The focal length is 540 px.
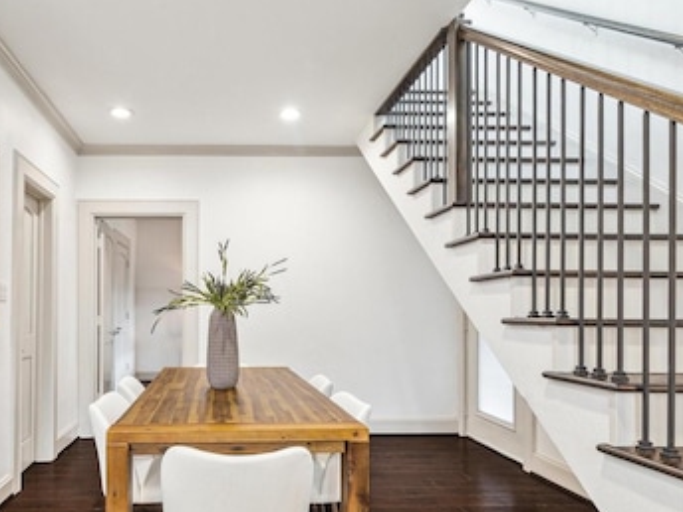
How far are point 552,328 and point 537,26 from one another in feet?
9.60

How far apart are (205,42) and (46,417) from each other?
2.81m

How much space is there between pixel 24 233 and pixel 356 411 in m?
2.65

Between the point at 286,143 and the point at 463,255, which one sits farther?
the point at 286,143

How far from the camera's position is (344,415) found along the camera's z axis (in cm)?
193

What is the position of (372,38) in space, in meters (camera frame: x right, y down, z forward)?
(0.12, -1.14, 3.12)

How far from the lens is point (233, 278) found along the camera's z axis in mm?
4665

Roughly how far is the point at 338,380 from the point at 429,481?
1329 millimetres

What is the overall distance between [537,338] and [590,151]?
203cm

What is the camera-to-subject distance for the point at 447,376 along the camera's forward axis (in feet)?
16.4

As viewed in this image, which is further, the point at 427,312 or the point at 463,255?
the point at 427,312

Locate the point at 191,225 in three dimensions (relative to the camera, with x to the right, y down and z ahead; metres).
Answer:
(-1.33, -0.26, 4.62)

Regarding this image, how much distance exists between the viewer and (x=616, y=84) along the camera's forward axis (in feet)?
6.06

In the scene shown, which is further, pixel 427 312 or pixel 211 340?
pixel 427 312

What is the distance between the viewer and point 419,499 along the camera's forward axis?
332cm

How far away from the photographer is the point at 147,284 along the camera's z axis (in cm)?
837

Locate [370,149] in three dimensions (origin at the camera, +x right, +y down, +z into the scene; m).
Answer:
(0.17, -0.78, 4.33)

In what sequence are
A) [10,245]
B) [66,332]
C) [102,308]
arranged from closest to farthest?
1. [10,245]
2. [66,332]
3. [102,308]

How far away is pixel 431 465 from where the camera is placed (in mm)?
4032

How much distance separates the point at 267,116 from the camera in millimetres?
4123

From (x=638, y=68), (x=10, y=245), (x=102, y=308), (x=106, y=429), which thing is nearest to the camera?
(x=106, y=429)

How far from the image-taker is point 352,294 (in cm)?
489

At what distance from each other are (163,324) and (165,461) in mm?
7573
